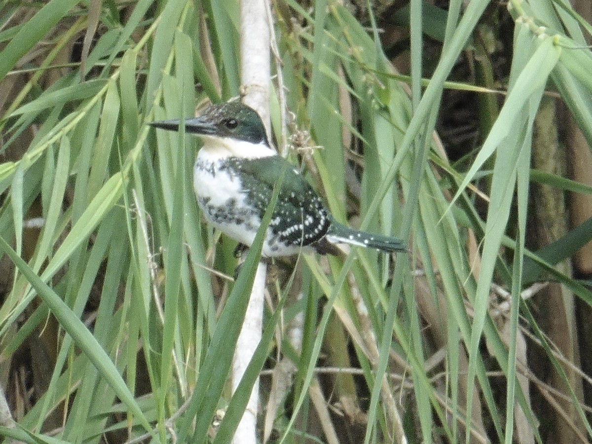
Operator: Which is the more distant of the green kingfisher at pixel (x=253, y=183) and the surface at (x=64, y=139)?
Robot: Between the green kingfisher at pixel (x=253, y=183) and the surface at (x=64, y=139), the greater distance from the camera belongs to the green kingfisher at pixel (x=253, y=183).
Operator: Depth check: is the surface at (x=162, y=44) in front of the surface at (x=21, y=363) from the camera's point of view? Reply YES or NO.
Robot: YES.
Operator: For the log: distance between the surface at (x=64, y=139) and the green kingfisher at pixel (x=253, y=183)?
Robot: The estimated distance from the green kingfisher at pixel (x=253, y=183) to the surface at (x=64, y=139) is 0.154 meters.
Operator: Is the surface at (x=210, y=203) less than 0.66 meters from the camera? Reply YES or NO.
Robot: NO.
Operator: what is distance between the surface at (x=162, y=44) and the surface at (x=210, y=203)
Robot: distance from the surface at (x=162, y=44) to the surface at (x=210, y=203) is roughly 0.120 meters
